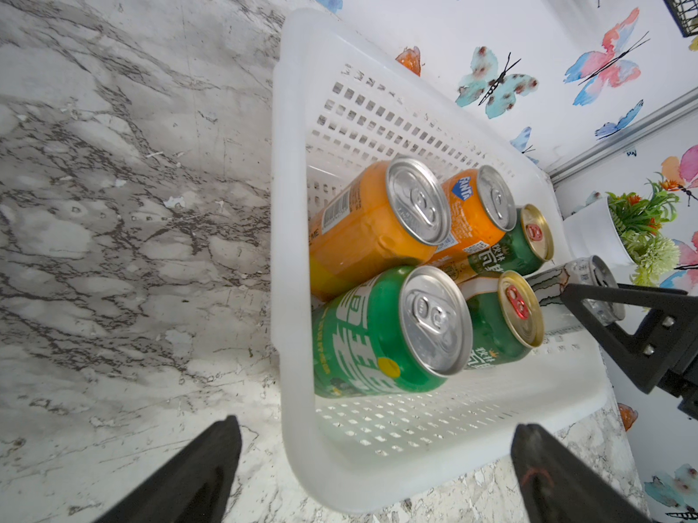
(1) What is the depth value of the Sprite can, in cm? No need to be exact. Answer in a sentence.
Solution: It's 14 cm away.
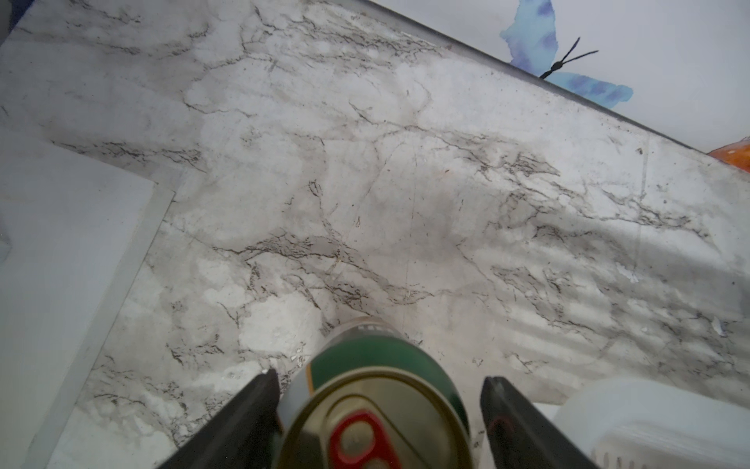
(2) What is the depth value of the dark green gold-topped can @ 373,399, in cm? No need to be exact. Answer in a sentence.
Solution: It's 7 cm away.
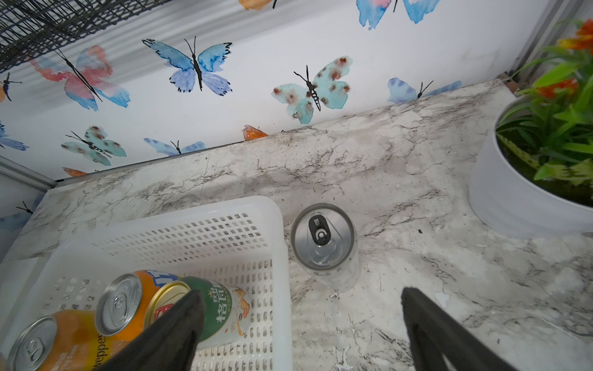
(3) What is the depth value of the silver can @ 322,237, in cm? No need to be exact. Answer in a sentence.
Solution: It's 17 cm away.
